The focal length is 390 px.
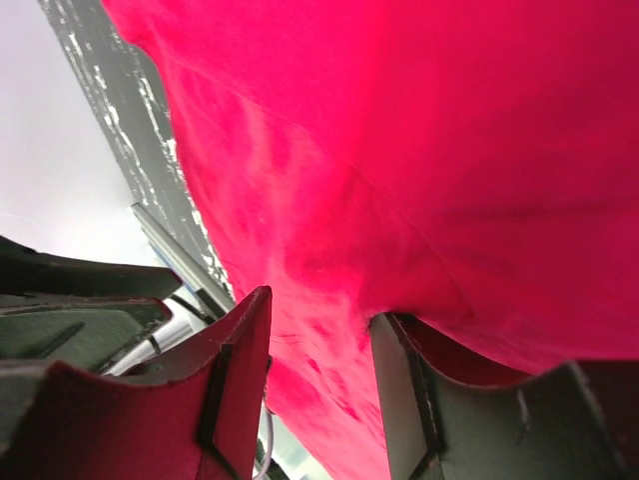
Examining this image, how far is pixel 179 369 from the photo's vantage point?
7.5cm

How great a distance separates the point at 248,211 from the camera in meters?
0.192

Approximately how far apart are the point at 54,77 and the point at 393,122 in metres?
0.481

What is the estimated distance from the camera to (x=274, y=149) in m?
0.143

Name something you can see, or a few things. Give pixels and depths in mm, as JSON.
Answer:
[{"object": "pink cloth", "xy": [419, 130], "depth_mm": 89}]

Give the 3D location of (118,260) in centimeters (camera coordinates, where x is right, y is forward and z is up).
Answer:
(-31.5, 59.5, -2.5)

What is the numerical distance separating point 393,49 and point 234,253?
0.611 feet

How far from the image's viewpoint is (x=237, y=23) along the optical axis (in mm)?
118

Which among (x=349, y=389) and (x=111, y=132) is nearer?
(x=349, y=389)

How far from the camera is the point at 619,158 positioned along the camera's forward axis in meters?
0.065

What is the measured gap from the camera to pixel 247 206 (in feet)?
0.625

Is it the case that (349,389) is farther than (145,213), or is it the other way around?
(145,213)

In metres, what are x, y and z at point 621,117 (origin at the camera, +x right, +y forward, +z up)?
(0.048, 0.062, 0.020)

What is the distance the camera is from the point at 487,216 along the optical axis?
88 mm

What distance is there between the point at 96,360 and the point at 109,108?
10.93 inches

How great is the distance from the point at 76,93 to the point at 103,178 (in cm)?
11.2

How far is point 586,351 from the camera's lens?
0.285 feet

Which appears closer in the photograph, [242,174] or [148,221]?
[242,174]
